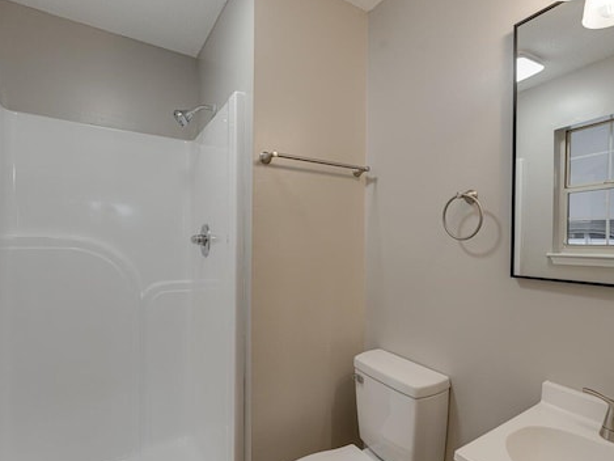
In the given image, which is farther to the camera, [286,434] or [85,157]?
[85,157]

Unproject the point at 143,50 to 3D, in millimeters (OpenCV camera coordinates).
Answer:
(-955, -1071, 2291)

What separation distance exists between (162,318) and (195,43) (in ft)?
5.42

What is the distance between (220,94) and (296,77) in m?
0.53

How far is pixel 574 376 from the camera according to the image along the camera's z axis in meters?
0.88

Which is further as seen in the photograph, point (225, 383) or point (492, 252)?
point (225, 383)

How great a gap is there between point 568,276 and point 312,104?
1.19m

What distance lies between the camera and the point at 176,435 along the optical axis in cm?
213

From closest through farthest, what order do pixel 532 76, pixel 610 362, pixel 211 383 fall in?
pixel 610 362
pixel 532 76
pixel 211 383

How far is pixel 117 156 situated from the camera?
2092 millimetres

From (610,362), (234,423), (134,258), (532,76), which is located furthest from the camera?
(134,258)

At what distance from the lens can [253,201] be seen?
1.42m

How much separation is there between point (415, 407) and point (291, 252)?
0.77 m

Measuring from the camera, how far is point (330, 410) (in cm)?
158

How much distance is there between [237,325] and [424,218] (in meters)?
0.88

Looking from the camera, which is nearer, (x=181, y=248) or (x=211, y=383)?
(x=211, y=383)

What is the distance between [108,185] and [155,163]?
0.88ft

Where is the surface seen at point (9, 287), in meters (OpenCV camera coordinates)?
(-1.39, 0.28, 1.86)

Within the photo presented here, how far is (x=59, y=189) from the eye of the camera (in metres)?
1.98

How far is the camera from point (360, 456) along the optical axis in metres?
1.33

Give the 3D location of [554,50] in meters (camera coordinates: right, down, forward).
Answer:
(0.73, -0.53, 0.97)

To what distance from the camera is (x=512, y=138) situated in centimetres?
106

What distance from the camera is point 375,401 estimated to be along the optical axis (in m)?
1.35
